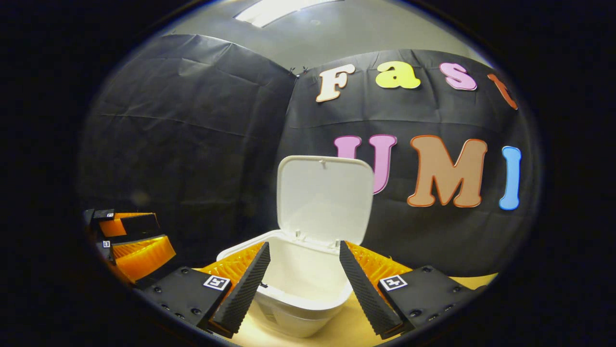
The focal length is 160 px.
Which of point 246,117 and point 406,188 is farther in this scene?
point 246,117

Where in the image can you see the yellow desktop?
(346, 330)

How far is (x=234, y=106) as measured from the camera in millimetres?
767

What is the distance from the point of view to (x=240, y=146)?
0.884 m

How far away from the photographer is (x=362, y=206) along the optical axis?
0.917 ft

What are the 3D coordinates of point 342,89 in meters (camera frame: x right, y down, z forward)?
(0.220, -0.653, 0.733)

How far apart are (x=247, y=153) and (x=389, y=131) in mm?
801

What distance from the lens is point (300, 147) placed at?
91.4 cm

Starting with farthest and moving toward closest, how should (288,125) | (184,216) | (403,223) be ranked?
(288,125), (184,216), (403,223)

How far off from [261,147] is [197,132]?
43.2cm

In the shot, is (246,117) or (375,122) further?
(246,117)

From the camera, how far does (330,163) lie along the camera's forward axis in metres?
0.293

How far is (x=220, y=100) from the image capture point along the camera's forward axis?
686 mm

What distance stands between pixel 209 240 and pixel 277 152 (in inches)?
31.77

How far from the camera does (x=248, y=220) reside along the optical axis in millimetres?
1009

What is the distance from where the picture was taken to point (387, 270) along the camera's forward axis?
0.087m

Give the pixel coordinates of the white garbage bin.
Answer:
(293, 308)

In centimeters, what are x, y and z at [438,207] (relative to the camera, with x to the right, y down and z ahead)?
(47.3, 7.6, 40.9)

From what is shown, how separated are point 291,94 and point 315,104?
1.205 ft
